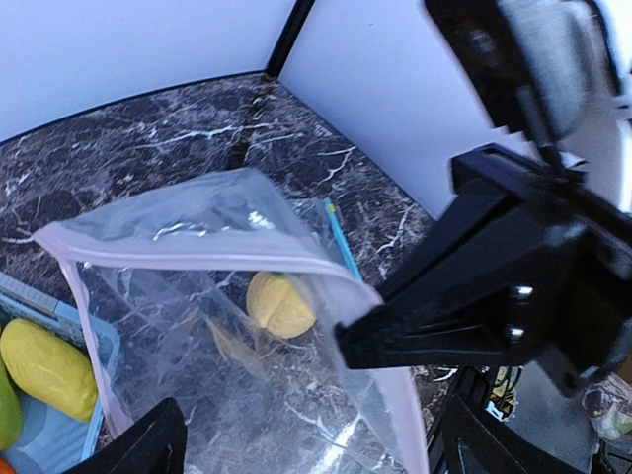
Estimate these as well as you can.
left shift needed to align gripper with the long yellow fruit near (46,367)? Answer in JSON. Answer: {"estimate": true}
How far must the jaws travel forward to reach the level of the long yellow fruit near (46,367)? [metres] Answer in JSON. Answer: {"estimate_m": 0.084}
